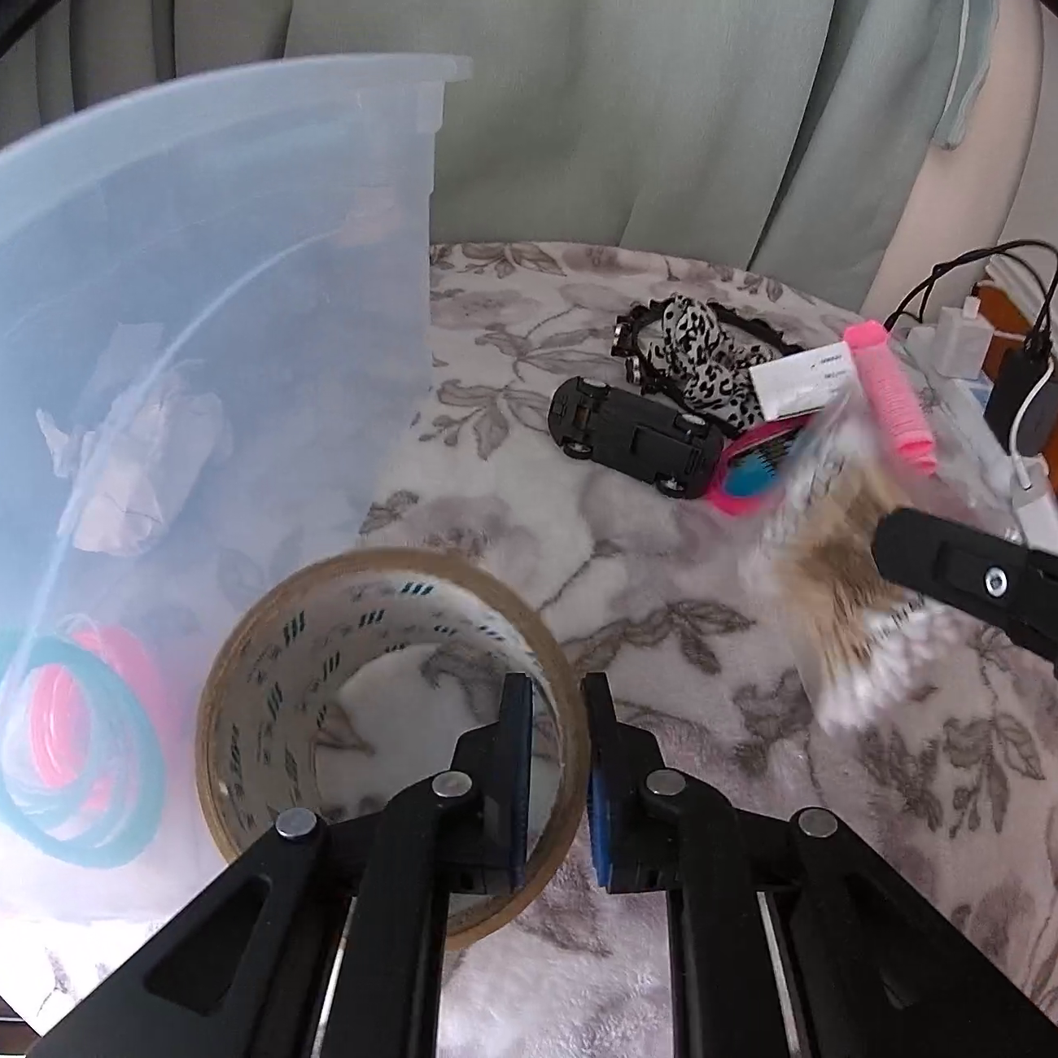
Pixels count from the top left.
The longest measurement of the black toy car is around 3 in.
Of the black toy car and the stiff tape roll near 345,611, nearest the camera position is the stiff tape roll.
